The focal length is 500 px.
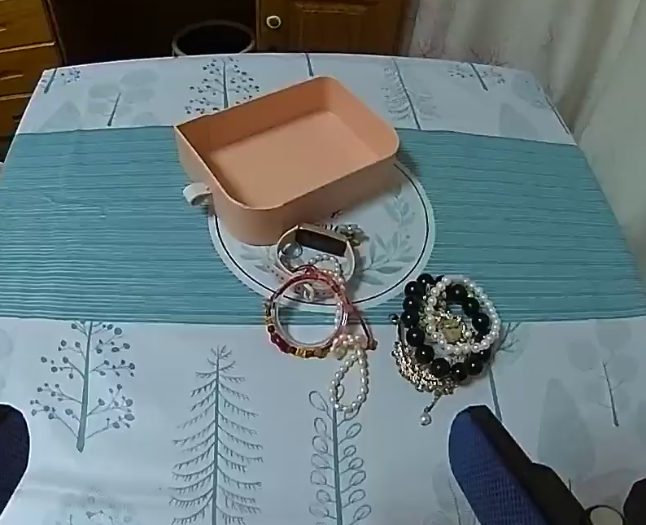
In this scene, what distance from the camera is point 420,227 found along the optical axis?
0.454 meters

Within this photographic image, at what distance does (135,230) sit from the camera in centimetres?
42.1

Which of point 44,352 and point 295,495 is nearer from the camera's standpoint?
point 295,495

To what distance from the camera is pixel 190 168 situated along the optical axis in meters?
0.444

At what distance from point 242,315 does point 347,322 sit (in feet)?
0.271

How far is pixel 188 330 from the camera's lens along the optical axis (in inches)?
14.75

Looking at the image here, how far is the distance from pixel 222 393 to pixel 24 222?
256mm

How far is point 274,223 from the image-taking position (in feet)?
1.324

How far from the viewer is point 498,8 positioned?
71.8 cm

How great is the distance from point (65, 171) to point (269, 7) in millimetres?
776

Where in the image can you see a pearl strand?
[351, 377]

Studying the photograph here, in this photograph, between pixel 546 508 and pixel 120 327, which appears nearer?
pixel 546 508

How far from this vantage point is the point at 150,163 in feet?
1.528

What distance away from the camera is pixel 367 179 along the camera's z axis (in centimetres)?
44.2

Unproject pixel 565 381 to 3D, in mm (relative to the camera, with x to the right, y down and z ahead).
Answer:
(210, 98, 384)

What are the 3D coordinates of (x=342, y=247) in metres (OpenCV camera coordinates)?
(0.016, -0.013, 0.415)

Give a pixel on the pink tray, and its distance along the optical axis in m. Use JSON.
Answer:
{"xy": [287, 149], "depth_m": 0.490}

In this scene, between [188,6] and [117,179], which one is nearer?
[117,179]

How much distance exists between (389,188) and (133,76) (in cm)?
33.4

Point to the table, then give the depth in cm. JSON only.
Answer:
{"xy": [155, 450], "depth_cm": 32.0}
